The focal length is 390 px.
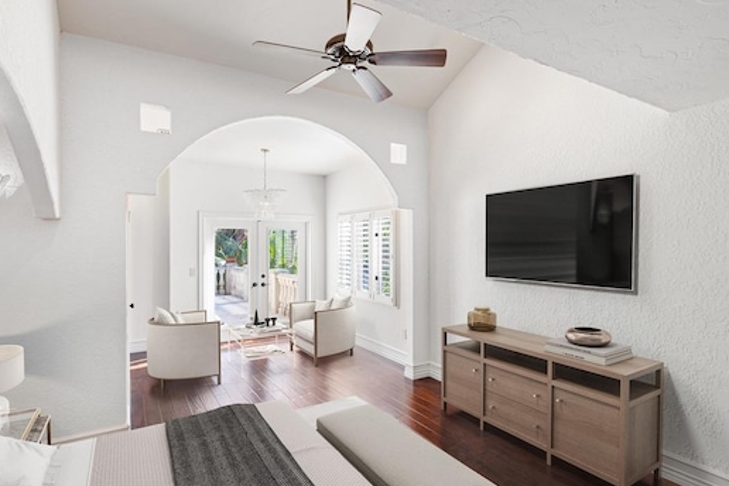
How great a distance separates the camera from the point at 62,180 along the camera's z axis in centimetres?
269

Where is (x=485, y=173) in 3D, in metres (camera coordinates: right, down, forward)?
(1.15, -0.66, 3.82)

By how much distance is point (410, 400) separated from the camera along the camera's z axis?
12.3 feet

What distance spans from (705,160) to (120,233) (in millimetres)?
3956

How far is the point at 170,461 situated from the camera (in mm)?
1706

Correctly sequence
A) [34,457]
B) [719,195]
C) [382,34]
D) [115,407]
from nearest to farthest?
[34,457]
[719,195]
[115,407]
[382,34]

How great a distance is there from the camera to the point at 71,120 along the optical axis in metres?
2.73

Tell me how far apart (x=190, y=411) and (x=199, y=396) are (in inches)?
14.7

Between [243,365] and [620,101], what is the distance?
4.58m

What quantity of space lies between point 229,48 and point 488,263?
2.93 metres

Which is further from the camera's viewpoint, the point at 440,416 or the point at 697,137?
the point at 440,416

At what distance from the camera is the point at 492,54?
3734 mm

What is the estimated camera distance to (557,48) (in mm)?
1735

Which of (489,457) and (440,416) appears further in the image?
(440,416)

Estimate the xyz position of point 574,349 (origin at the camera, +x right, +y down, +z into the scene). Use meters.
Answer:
(1.34, 0.69, 2.56)

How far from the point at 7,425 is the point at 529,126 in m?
4.28

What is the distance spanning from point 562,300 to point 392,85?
2.55 m

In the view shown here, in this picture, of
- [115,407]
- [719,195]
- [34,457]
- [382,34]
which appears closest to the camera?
[34,457]

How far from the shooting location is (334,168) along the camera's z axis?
6.45 m

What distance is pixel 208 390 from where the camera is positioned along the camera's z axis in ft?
12.8

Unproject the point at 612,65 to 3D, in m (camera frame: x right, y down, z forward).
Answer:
(1.14, -0.82, 1.90)

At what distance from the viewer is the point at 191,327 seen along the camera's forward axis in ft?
13.0

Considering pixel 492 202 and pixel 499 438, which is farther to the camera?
pixel 492 202
